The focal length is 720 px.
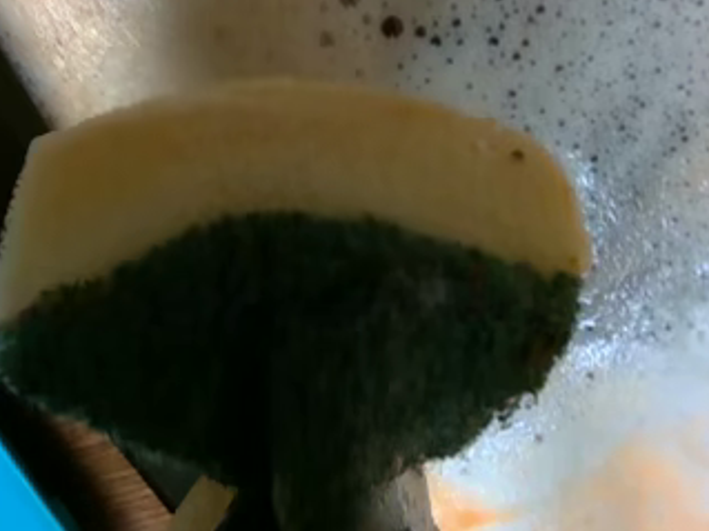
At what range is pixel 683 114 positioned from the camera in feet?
0.40

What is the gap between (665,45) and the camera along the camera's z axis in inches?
4.58

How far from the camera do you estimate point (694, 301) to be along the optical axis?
14.4 cm

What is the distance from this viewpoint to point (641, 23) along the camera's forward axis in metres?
0.11

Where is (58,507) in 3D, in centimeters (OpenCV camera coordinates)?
(-7.0, 5.8, 17.0)

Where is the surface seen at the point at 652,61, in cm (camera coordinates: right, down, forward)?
(4.8, -3.3, 11.8)

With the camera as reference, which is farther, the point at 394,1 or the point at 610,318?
the point at 610,318

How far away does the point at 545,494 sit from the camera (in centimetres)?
17.3

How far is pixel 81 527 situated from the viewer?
177 millimetres

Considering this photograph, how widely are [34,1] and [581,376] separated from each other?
125mm

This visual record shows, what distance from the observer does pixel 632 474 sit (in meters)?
0.17

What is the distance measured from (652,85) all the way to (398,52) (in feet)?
0.14

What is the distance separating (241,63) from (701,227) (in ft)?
0.29

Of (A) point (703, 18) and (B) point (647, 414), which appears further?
(B) point (647, 414)

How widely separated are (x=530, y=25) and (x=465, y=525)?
0.391 feet

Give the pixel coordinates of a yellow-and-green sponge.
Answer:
(283, 278)

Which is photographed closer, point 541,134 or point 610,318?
point 541,134

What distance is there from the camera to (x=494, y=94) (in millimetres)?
120
